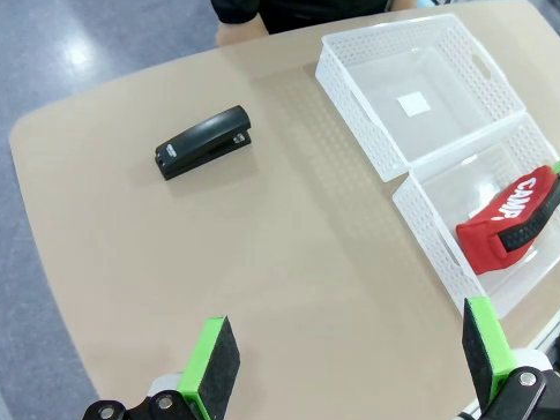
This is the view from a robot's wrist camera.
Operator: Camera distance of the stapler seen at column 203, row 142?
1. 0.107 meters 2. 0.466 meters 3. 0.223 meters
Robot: 2.
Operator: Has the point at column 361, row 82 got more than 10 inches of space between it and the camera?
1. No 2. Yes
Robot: 2.
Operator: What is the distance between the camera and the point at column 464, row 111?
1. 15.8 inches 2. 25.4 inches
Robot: 2.
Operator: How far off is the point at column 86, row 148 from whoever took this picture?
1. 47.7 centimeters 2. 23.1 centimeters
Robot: 1.
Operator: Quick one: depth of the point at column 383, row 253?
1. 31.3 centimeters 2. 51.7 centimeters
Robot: 2.
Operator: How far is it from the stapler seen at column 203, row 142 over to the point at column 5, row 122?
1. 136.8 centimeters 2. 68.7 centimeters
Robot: 1.
